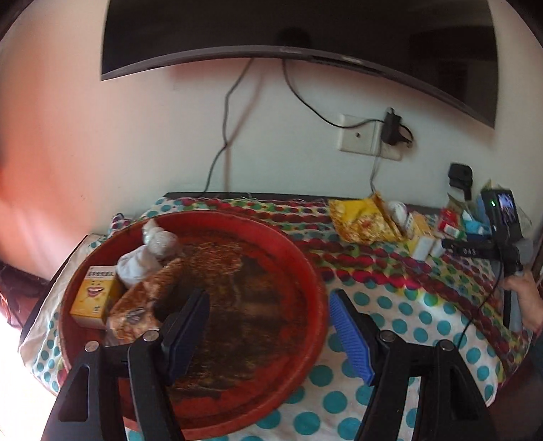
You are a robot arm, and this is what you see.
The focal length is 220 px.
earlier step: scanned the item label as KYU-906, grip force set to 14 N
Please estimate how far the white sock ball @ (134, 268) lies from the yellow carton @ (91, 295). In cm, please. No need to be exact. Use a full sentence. In the real scene, the white sock ball @ (134, 268) and the yellow carton @ (91, 295) are separated by 7 centimetres, point to point.
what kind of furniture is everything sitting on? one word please table
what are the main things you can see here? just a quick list round tub, small packs, screen, wall socket, cables, gripper
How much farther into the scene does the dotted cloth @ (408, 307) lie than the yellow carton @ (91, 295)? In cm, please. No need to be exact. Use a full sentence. Compared with the yellow carton @ (91, 295), the dotted cloth @ (408, 307) is farther from the lens by 6 centimetres.
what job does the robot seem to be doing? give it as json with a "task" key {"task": "sorting small items into or out of a container"}
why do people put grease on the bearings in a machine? grease cuts down friction and wear so the parts turn smoothly and last longer.
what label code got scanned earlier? it was KYU-906
